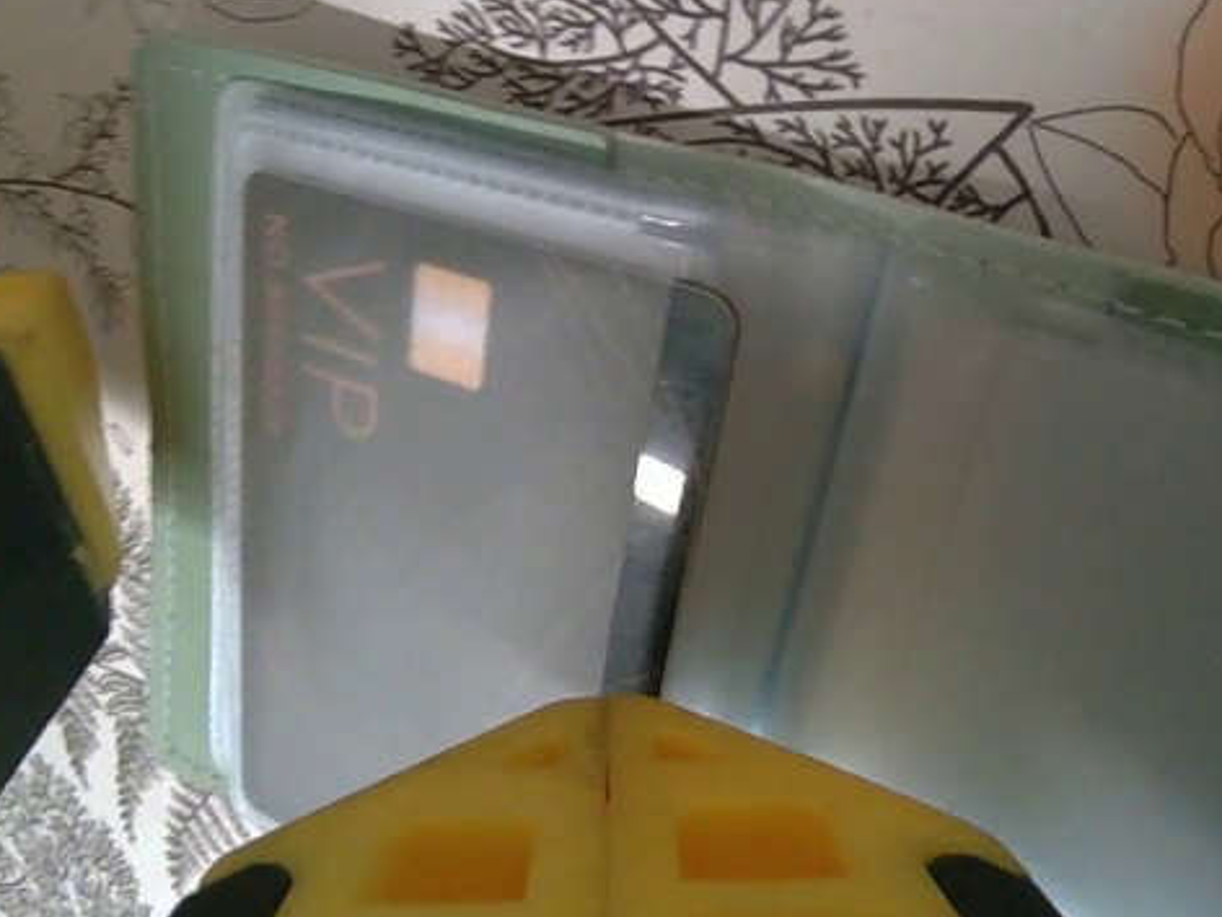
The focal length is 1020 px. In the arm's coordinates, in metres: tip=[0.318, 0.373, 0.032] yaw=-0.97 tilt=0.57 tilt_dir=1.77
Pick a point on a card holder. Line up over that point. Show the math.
Card holder: pixel (1104, 542)
Spot straight below the gripper: (669, 677)
Error right in the image ~ 0.039 m
Error up in the image ~ 0.023 m
Image right, in the arm's axes = (cos(yaw), sin(yaw)) = (cos(-0.97), sin(-0.97)) = (0.565, -0.825)
Image up, in the arm's axes = (-sin(yaw), cos(yaw)) = (0.825, 0.565)
Move = error right * image right + error up * image up = 0.039 * (0.565, -0.825) + 0.023 * (0.825, 0.565) = (0.041, -0.019) m
Target = tip + move = (0.318, 0.373) + (0.041, -0.019) = (0.359, 0.354) m
Length of the move = sqrt(0.041**2 + (-0.019)**2) = 0.045 m
Lined up before the move (within 0.02 m)? 0.045 >= 0.02, so no
